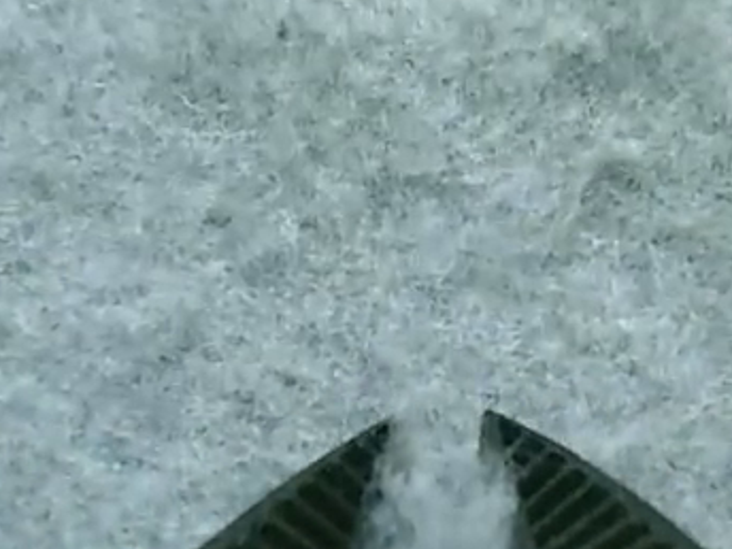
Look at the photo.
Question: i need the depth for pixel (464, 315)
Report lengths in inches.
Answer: 5.3 in

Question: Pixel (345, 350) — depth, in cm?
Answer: 13.7 cm

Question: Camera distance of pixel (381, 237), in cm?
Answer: 13.7 cm

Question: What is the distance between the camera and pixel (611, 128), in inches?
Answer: 5.3 in

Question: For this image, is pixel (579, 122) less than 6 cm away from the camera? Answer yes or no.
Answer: no

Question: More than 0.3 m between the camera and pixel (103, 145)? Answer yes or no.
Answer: no

